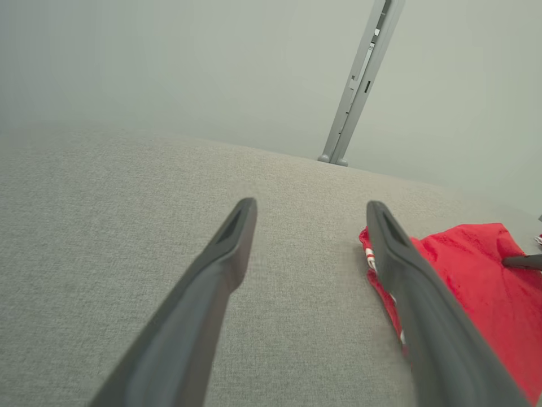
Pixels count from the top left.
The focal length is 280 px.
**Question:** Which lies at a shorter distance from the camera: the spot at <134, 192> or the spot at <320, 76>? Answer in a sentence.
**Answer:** Pretty sure it's the spot at <134, 192>.

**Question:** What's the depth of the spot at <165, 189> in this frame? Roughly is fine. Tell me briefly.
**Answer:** 13 inches or so.

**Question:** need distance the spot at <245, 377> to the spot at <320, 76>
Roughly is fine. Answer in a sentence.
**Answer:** It's about 31 inches.

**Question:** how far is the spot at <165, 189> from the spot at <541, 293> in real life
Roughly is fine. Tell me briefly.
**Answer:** ~18 inches

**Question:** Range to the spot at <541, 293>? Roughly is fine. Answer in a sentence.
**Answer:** The spot at <541, 293> sits about 11 inches away.

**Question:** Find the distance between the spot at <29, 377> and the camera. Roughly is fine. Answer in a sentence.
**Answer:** It's roughly 7 inches from the lens.

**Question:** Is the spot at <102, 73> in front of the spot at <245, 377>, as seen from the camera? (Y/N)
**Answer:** N

